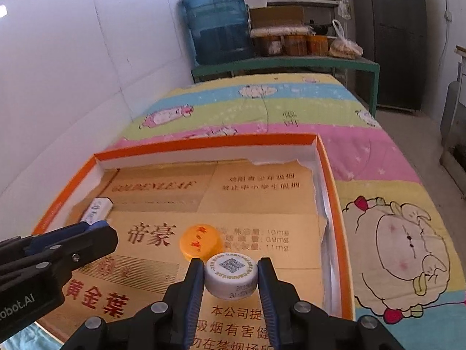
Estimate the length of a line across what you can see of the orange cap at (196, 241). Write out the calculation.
Physical size ≈ 3.3 cm
Endpoints: (179, 241), (223, 243)
Size in the image = sqrt((223 - 179)^2 + (243 - 241)^2) = 44 px
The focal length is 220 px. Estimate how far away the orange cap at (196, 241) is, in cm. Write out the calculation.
Distance = focal length * physical size / size in the image = 220 * 3.3 / 44 = 16.5 cm
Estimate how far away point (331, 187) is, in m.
0.158
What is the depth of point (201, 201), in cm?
20.6
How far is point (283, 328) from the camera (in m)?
0.070
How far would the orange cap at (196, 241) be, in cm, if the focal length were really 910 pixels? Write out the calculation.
Distance = focal length * physical size / size in the image = 910 * 3.3 / 44 = 68.2 cm
